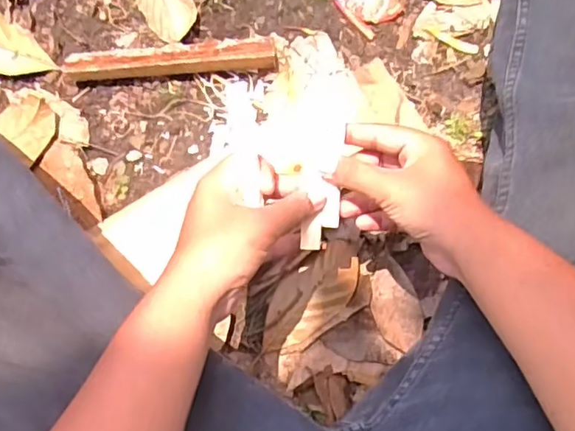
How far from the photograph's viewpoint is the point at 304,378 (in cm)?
54.2

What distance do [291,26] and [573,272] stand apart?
16.92 inches

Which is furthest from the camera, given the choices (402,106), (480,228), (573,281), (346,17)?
(346,17)

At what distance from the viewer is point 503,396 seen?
35.3 centimetres

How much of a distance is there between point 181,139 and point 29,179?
0.17m

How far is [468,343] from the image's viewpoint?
1.266 feet

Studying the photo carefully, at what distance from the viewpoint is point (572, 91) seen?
441 mm

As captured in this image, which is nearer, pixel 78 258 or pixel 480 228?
pixel 480 228

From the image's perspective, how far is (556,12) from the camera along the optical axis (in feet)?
1.64

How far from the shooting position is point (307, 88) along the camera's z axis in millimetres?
614

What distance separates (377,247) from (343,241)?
3.9 centimetres

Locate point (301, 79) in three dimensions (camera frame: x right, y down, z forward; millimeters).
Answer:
(17, -142, 620)

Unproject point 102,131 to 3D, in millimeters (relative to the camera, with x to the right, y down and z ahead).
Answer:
(-200, -89, 641)

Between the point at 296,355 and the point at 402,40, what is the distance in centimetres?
35.3

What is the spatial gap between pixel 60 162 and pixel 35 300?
0.25 metres

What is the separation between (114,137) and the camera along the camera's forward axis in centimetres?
63.9

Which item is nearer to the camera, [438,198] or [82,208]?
[438,198]

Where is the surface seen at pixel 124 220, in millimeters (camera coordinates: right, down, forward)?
(-165, 7, 590)

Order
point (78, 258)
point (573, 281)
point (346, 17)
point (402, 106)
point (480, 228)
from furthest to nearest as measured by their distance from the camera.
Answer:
point (346, 17) → point (402, 106) → point (78, 258) → point (480, 228) → point (573, 281)

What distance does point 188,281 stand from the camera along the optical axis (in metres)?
0.37

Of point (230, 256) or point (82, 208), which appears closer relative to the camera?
point (230, 256)

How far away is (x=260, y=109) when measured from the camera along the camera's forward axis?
624mm

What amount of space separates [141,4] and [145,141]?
0.490 feet
